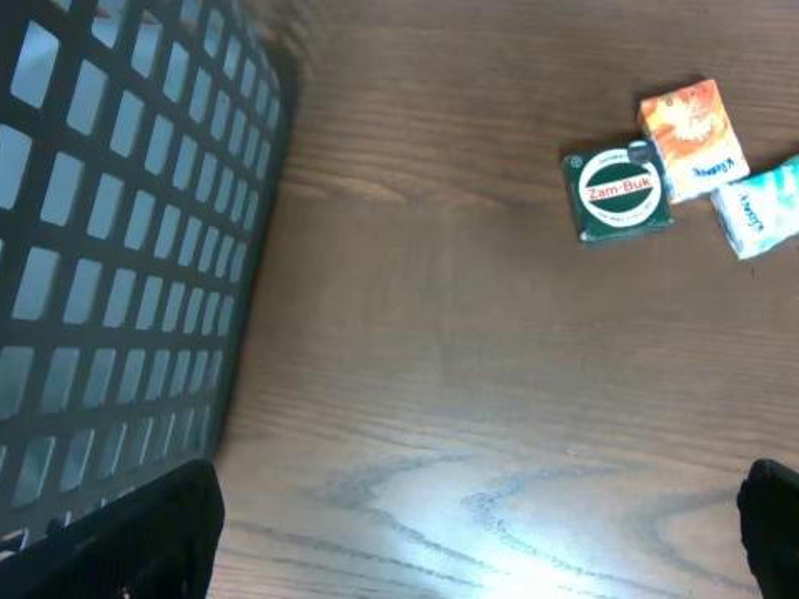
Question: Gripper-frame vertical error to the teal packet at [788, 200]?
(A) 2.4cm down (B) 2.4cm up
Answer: (A)

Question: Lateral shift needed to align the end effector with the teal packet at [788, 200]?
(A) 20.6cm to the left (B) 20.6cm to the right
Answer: (B)

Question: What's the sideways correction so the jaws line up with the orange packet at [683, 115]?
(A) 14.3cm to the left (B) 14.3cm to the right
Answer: (B)

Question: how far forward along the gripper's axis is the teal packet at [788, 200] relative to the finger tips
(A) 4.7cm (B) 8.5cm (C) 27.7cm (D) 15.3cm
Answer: (C)

